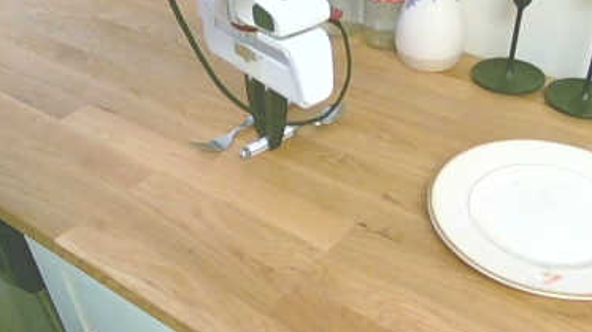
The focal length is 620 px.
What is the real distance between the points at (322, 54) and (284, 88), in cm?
5.9
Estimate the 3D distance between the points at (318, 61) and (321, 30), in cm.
3.0
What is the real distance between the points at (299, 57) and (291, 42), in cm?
1.7
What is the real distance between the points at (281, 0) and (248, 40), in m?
0.087
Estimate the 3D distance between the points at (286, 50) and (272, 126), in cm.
14.1
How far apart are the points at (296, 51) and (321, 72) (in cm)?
3.8
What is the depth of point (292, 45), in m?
0.601
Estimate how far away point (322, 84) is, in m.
0.635
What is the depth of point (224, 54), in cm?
72.5
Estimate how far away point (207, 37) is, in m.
0.740
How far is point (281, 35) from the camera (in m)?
0.592
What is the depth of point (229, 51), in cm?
71.3
